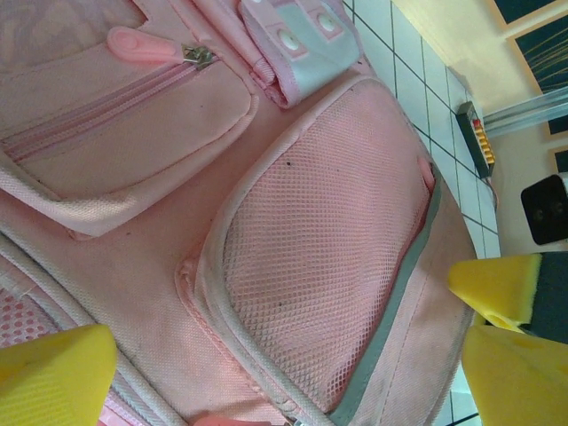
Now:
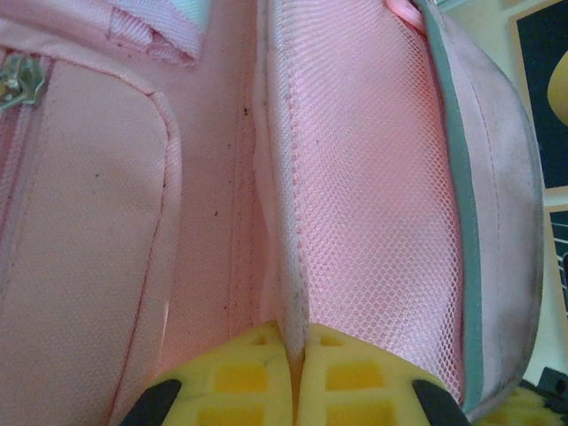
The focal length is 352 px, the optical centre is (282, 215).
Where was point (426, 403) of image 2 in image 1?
on the gripper
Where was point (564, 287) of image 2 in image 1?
out of view
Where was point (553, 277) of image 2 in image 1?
out of view
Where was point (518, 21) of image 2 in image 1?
[556, 154]
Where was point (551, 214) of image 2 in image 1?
out of view
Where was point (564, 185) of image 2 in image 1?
out of view
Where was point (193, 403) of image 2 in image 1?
on the gripper
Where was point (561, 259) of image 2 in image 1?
out of view
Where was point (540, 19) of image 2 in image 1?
out of view
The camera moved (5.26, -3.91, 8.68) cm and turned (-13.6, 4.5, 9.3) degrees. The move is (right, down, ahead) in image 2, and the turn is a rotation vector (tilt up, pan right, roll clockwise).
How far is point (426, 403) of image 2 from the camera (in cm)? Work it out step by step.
Match in image 1: it moves with the camera, so can't triangulate
Depth ≈ 5.7 cm
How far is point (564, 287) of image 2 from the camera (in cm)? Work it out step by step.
Match in image 1: out of view, so can't triangulate
Depth ≈ 60.0 cm
